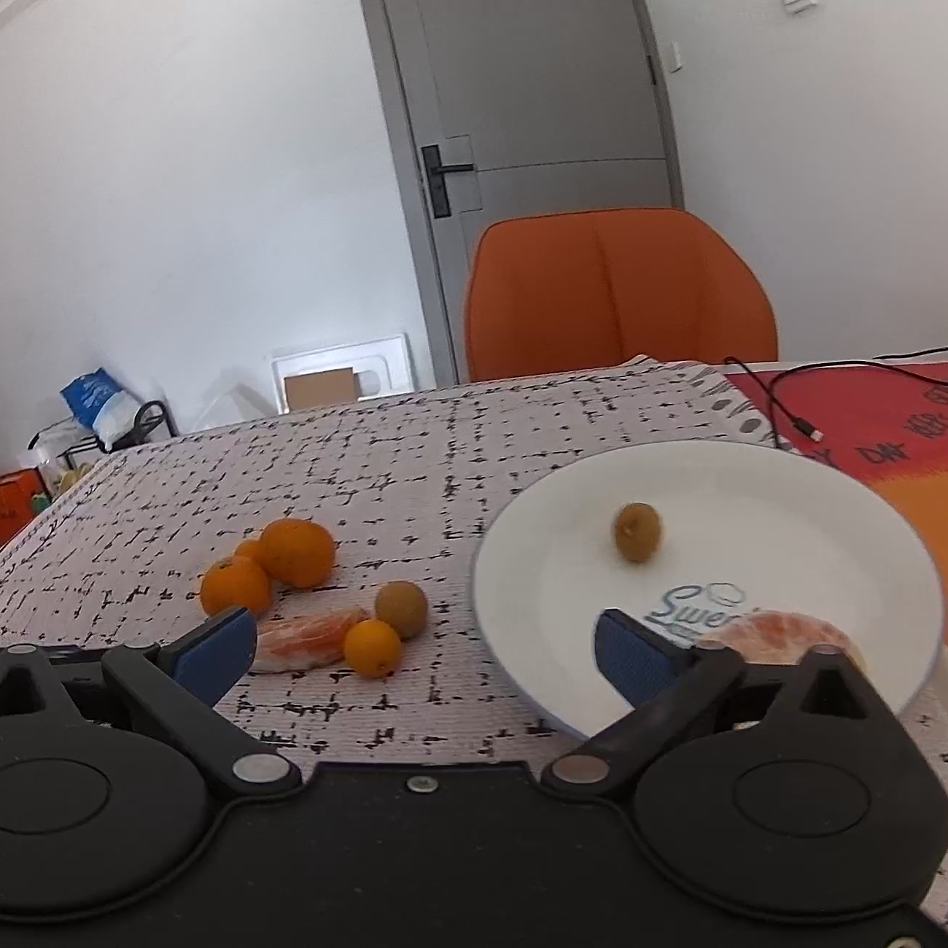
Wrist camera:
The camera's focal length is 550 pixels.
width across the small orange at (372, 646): 25 mm.
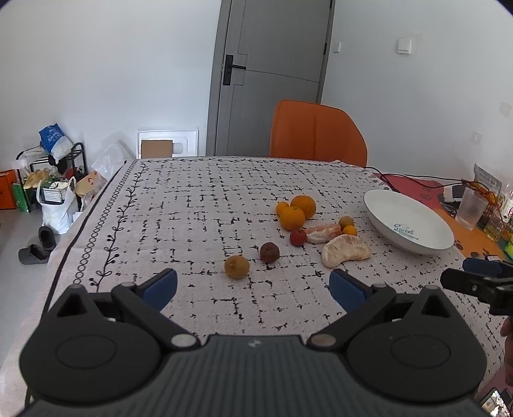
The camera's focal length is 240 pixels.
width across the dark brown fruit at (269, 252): 24 mm.
